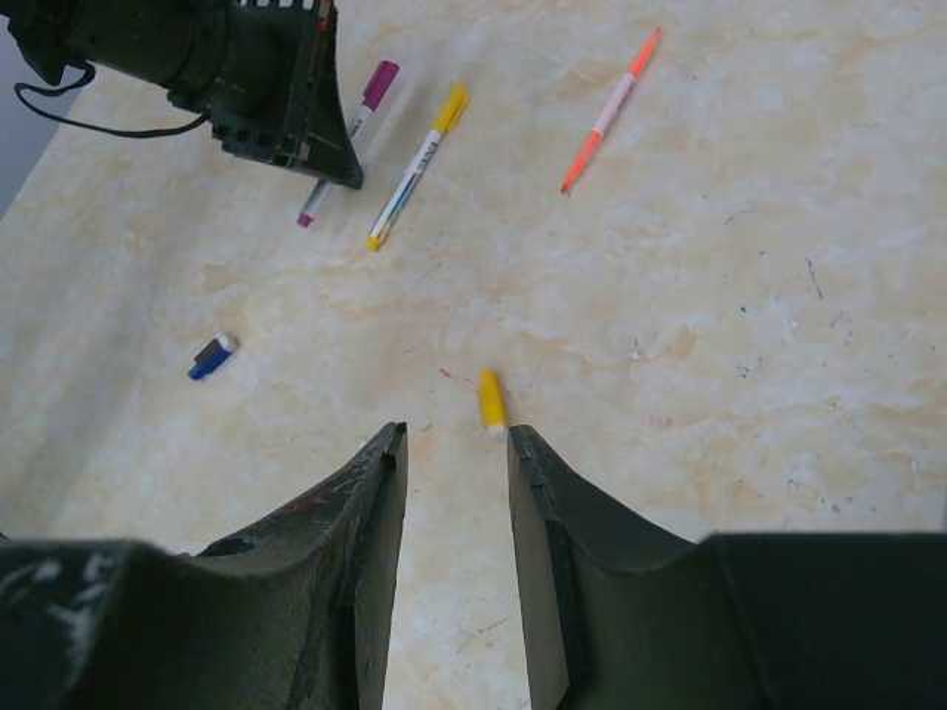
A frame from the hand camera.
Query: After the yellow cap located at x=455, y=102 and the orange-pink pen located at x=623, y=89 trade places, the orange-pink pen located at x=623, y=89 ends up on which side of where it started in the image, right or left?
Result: left
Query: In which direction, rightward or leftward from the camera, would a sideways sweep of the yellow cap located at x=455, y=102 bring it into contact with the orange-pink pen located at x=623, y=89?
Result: rightward
